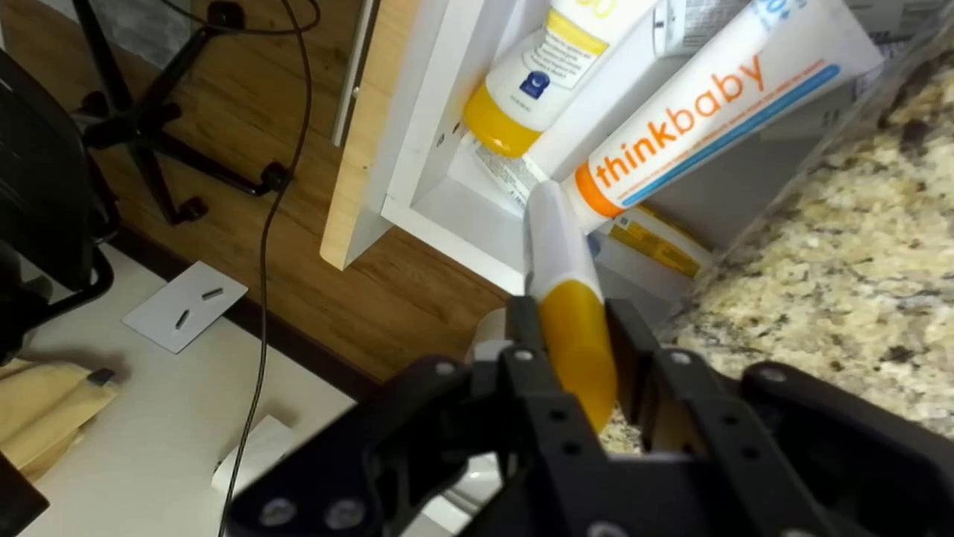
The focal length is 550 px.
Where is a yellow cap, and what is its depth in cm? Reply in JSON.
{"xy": [498, 131], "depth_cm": 30.5}
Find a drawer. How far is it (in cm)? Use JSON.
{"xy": [428, 195], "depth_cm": 34.9}
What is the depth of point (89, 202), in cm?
107.2
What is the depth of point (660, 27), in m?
0.28
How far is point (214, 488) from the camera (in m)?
1.30
